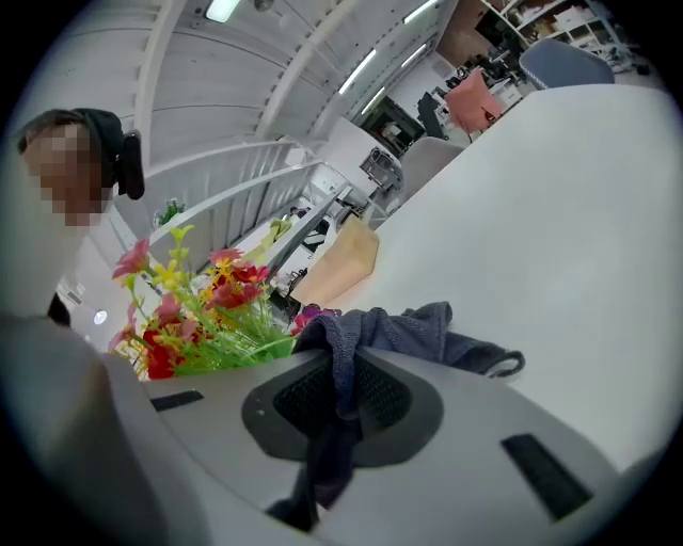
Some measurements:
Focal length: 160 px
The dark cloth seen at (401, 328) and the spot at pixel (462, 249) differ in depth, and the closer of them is the dark cloth seen at (401, 328).
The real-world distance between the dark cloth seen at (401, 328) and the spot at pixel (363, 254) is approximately 18 cm.
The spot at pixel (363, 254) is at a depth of 28 cm.
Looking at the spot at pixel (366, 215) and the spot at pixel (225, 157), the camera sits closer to the spot at pixel (225, 157).
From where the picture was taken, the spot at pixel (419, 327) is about 11 cm away.
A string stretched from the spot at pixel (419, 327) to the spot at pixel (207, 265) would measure 141 cm.
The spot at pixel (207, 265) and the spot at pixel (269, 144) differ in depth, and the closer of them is the spot at pixel (207, 265).
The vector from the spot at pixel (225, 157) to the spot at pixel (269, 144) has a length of 55 cm.
